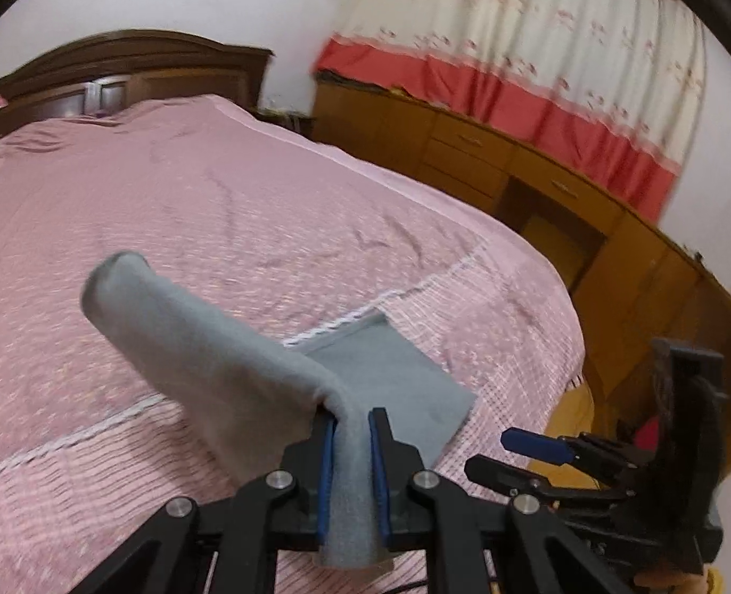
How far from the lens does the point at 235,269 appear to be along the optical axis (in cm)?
36.0

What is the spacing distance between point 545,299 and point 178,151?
38.38 inches

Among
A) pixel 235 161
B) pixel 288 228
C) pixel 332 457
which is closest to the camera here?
pixel 332 457

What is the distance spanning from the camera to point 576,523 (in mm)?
83

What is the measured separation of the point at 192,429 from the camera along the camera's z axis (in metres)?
0.199

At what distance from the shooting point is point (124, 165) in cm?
61.0

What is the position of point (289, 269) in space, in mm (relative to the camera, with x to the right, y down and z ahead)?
(-90, -33, 384)

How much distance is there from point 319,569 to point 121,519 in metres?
0.134

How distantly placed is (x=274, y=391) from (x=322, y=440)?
3.3 centimetres

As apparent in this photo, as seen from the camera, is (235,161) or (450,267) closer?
(450,267)

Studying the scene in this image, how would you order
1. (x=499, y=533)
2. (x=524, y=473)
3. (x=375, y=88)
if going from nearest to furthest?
(x=499, y=533), (x=524, y=473), (x=375, y=88)

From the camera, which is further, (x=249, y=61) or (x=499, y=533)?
(x=249, y=61)

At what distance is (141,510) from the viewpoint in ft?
0.458

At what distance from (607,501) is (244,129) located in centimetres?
142.5

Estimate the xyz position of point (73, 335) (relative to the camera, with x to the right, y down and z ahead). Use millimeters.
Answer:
(-277, 27, 218)

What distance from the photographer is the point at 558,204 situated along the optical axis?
1.469 metres

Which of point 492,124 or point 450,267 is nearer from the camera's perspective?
point 450,267

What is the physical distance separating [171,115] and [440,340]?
1.573 m

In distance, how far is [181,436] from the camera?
19.2 cm

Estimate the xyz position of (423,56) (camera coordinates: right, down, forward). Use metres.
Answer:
(0.417, -1.690, 1.814)

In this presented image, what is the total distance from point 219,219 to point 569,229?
1682 millimetres

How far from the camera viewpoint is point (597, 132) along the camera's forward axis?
1.340m

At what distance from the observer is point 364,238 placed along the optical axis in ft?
1.646
